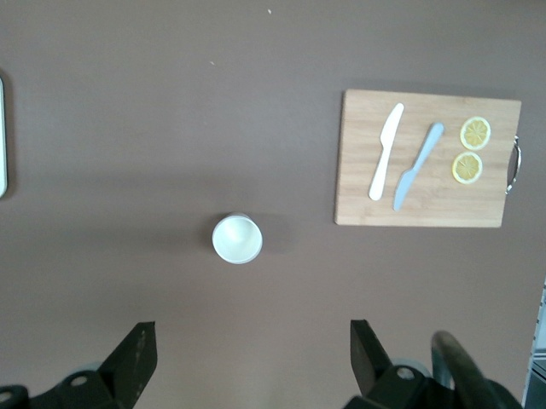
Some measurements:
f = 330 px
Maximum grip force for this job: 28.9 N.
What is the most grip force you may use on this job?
The maximum grip force is 28.9 N.
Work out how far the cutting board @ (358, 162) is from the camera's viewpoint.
59.3 centimetres.
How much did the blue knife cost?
Can't tell from the photo.
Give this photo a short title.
Knives and Lemon on a Board
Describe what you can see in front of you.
A light wooden board with a metal handle rests on a plain grey-brown surface, holding a white knife, a light blue knife and two lemon slices. A small round white object sits apart from it, to the left. Dark gripper parts show along the bottom of the view, and other items are cut off at the left and right edges.
